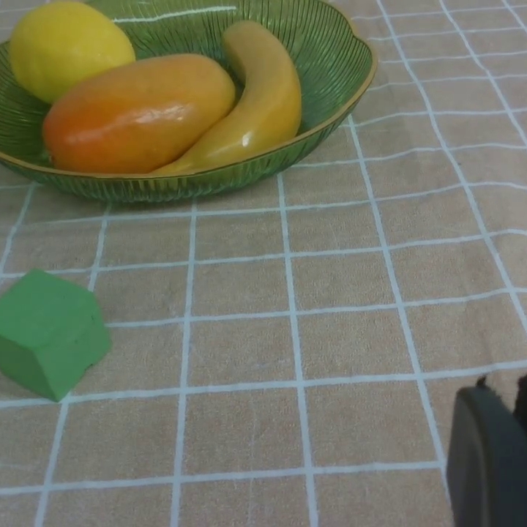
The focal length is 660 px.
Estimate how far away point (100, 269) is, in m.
0.328
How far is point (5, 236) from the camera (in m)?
0.353
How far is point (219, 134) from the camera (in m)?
0.352
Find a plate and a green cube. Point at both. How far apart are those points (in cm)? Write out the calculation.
Plate: at (341, 50), depth ≈ 42.3 cm
Green cube: at (41, 333), depth ≈ 25.5 cm
Offset in the image plane ≈ 21.6 cm
Depth offset = 42.3 − 25.5 = 16.8 cm
Straight-line distance = √(offset in the image plane² + depth offset²) = √(21.6² + 16.8²) = 27.4 cm
